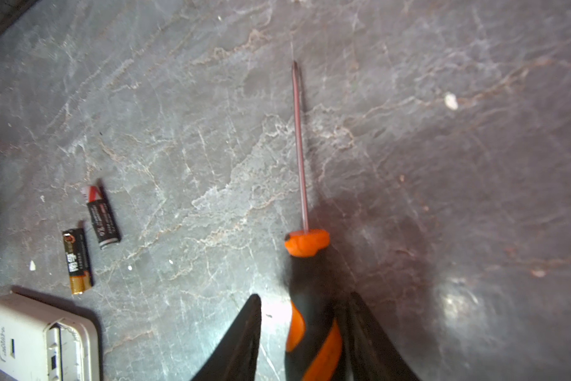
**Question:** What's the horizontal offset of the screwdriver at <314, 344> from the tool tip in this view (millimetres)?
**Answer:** 6 right

